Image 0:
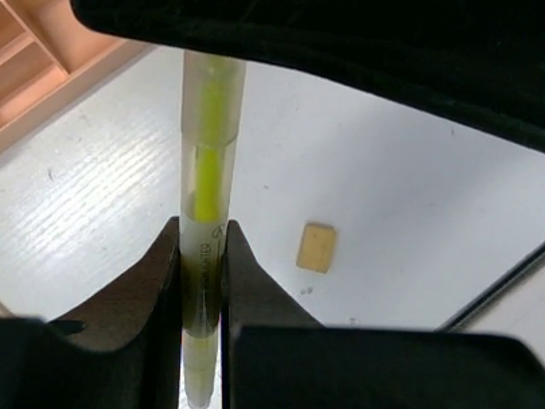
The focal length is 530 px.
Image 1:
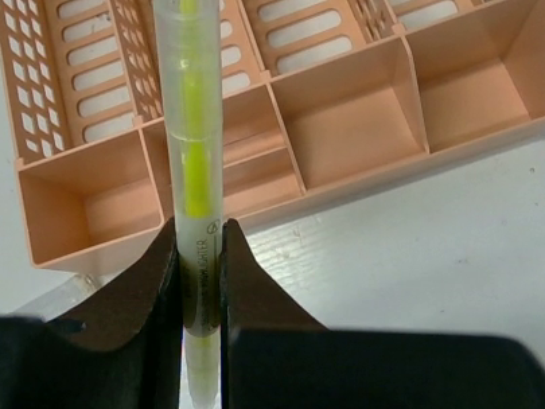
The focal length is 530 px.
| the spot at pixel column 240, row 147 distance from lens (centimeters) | 37 |
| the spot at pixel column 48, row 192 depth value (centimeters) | 34 |
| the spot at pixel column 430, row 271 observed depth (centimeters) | 36 |
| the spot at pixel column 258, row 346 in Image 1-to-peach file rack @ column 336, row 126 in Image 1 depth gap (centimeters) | 32 |
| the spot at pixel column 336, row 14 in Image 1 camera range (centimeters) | 39 |
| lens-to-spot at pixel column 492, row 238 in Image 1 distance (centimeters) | 36 |
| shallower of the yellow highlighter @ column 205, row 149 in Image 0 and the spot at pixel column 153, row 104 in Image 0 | yellow highlighter @ column 205, row 149 in Image 0 |
